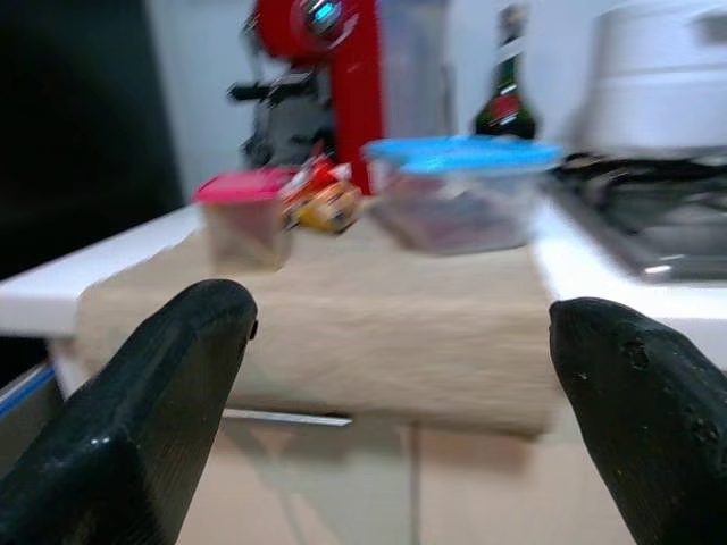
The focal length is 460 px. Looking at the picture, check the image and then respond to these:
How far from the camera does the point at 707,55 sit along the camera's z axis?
0.483 metres

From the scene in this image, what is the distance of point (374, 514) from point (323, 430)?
9.2 cm

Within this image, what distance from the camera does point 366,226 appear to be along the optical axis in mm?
472

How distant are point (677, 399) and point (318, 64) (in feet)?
2.005

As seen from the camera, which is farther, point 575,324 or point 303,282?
point 303,282

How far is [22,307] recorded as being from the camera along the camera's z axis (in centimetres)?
35.5

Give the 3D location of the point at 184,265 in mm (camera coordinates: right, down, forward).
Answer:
(-149, -3, 388)

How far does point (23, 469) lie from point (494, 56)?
80.8cm

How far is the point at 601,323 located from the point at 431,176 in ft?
0.885

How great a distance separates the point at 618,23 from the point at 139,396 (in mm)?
654

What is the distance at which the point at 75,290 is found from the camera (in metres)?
0.356

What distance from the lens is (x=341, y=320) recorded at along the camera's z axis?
29.5cm

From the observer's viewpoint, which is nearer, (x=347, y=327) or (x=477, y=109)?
(x=347, y=327)

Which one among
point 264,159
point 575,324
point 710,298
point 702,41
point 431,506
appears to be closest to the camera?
point 575,324

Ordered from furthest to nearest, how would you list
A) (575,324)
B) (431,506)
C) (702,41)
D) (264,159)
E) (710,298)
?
(264,159) → (702,41) → (431,506) → (710,298) → (575,324)

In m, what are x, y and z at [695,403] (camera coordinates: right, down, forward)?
(0.044, 0.018, 0.060)

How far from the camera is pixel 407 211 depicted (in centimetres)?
36.9

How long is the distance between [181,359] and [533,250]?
35.0 cm

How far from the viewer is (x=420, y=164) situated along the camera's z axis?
33.3 centimetres

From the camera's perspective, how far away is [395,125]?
23.37 inches

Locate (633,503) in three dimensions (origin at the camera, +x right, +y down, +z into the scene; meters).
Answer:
(0.043, 0.037, 0.073)

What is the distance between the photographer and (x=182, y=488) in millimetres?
70

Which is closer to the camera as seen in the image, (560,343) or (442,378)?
(560,343)
